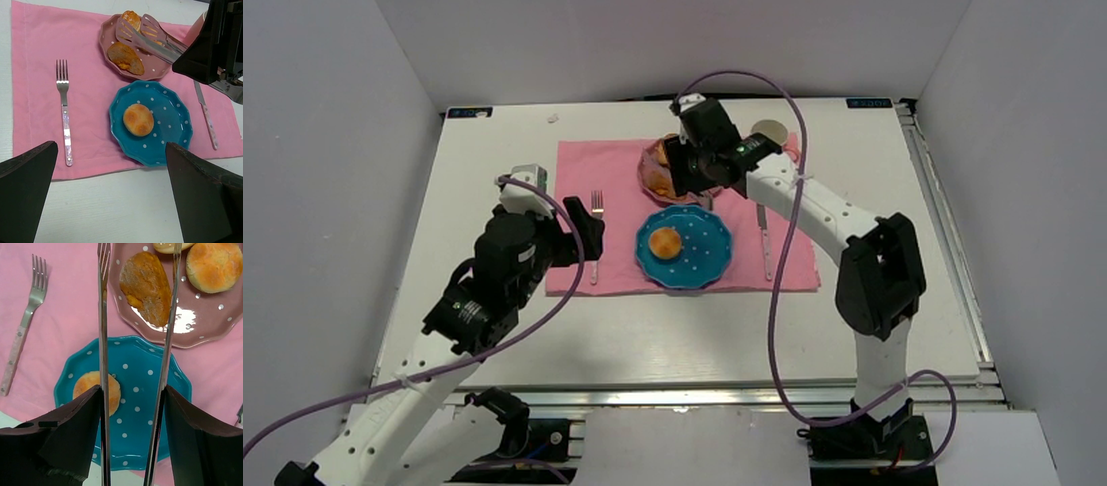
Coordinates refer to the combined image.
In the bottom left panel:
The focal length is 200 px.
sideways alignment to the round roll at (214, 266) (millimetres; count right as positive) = +89
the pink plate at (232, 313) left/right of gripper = right
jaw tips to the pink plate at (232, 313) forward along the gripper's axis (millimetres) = 139
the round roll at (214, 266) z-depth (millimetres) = 225
